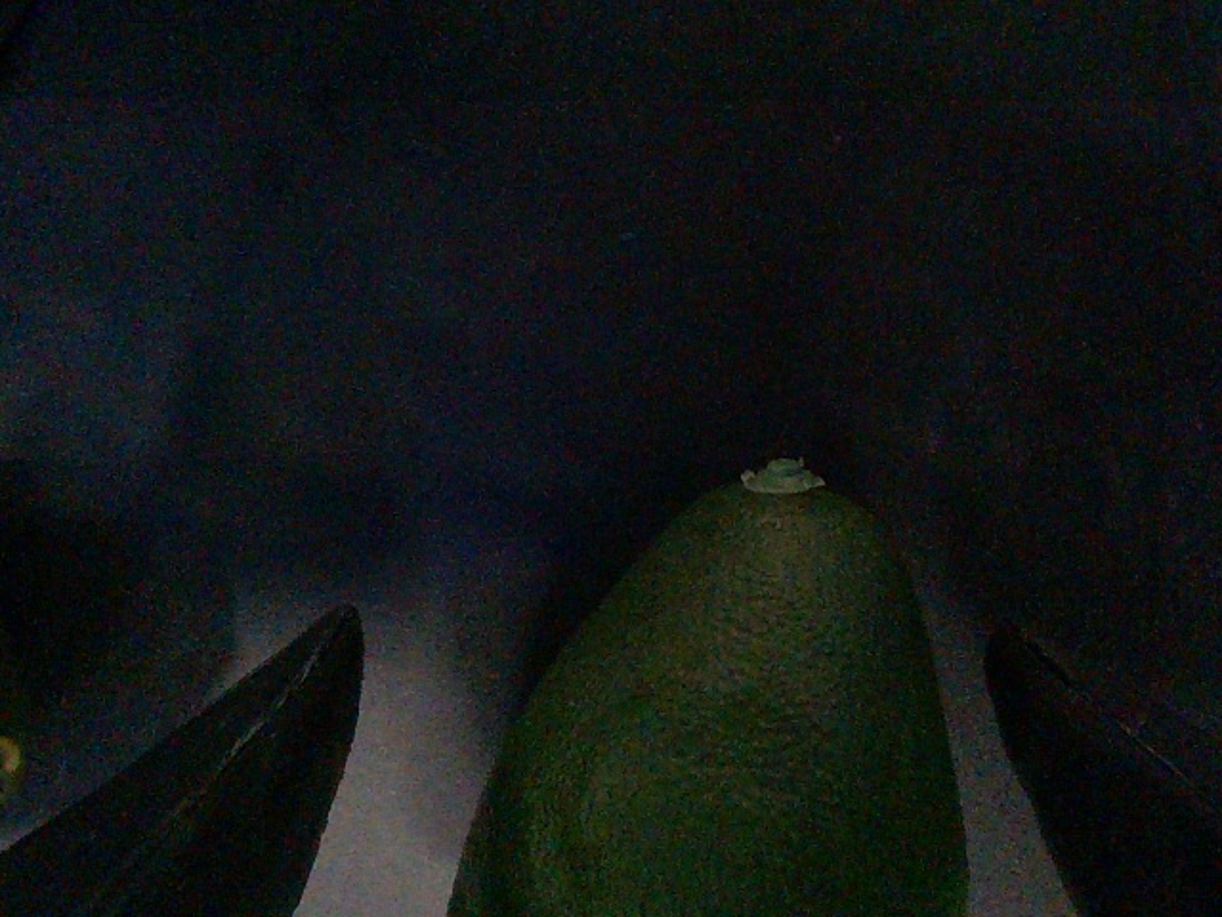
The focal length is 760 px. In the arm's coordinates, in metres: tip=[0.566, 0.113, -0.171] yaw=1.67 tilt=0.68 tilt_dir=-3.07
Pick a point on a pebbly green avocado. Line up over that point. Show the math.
Pebbly green avocado: at (736, 726)
Spot straight below the gripper: (671, 638)
Offset right in the picture ≈ 0.002 m
Offset up in the picture ≈ -0.006 m
Picture right, in the arm's axes = (cos(yaw), sin(yaw)) = (cos(1.67), sin(1.67)) = (-0.099, 0.995)
Picture up, in the arm's axes = (-sin(yaw), cos(yaw)) = (-0.995, -0.099)
Move = offset right * picture right + offset up * picture up = 0.002 * (-0.099, 0.995) + (-0.006) * (-0.995, -0.099) = (0.006, 0.003) m
New position = tip + move = (0.566, 0.113) + (0.006, 0.003) = (0.572, 0.116) m
Length of the move = sqrt(0.006^2 + 0.003^2) = 0.007 m
Already lined up (within 0.02 m)? 0.007 < 0.02, so yes
